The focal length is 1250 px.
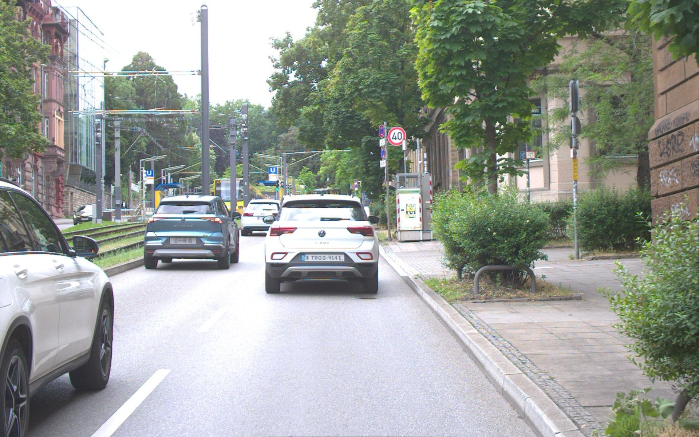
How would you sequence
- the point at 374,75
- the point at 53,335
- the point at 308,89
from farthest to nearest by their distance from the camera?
1. the point at 308,89
2. the point at 374,75
3. the point at 53,335

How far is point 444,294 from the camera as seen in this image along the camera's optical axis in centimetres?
1755

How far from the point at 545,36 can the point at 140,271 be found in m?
11.1

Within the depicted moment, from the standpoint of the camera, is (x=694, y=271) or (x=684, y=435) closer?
(x=694, y=271)

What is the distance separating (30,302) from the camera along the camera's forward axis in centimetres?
710

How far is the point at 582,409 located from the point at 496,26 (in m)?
8.95

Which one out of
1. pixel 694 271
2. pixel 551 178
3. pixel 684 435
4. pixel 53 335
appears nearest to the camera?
pixel 694 271

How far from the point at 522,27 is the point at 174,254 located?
1073 cm

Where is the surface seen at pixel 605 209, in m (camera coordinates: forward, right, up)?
(24.21, 5.01, 0.09)

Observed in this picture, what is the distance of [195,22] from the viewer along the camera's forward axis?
51028 millimetres

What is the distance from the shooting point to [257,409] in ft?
29.5

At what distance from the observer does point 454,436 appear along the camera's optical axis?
8036mm

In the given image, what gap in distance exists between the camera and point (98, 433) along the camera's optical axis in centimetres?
804

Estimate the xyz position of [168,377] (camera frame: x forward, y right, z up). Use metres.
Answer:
(10.54, -1.51, -1.37)

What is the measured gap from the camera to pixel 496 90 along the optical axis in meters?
16.8

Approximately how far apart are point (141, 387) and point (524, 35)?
8656 mm

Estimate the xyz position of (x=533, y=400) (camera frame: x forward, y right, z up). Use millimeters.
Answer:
(8507, 1273, -1258)

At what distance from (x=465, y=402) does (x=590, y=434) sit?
80.6 inches

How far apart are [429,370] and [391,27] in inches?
1194

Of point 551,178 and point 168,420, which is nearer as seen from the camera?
point 168,420

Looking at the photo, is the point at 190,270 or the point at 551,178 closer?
the point at 190,270

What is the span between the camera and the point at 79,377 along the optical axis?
28.6 feet

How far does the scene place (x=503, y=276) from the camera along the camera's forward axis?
16.5m
